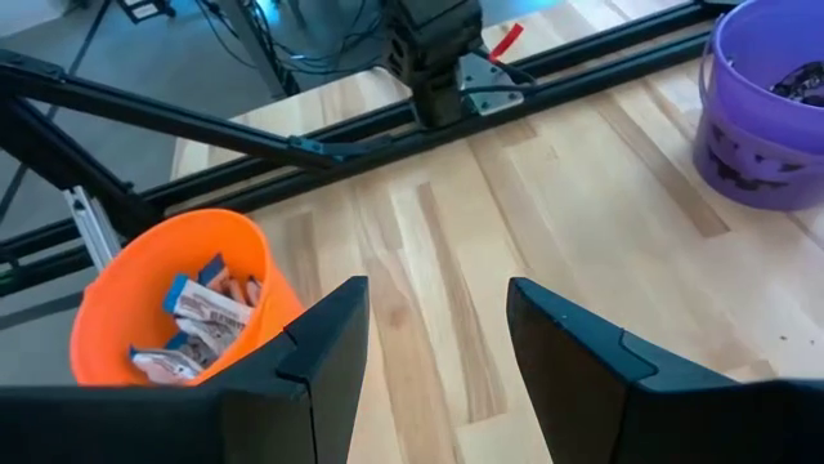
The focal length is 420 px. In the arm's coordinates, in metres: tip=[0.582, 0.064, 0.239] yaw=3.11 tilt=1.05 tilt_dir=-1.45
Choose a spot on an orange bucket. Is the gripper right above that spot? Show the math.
Orange bucket: pixel (121, 321)
Going straight down, the gripper lands at: (515, 463)
Offset right in the image ≈ -0.273 m
Offset up in the image ≈ 0.089 m
Image right, in the arm's axes = (cos(yaw), sin(yaw)) = (cos(3.11), sin(3.11)) = (-1.000, 0.032)
Image up, in the arm's axes = (-sin(yaw), cos(yaw)) = (-0.032, -1.000)
Move = offset right * image right + offset up * image up = -0.273 * (-1.000, 0.032) + 0.089 * (-0.032, -1.000) = (0.270, -0.098) m
Goal = tip + move = (0.582, 0.064) + (0.270, -0.098) = (0.852, -0.034) m
Distance to move = sqrt(0.270^2 + (-0.098)^2) = 0.287 m
Lined up (within 0.02 m)? 0.287 >= 0.02, so no
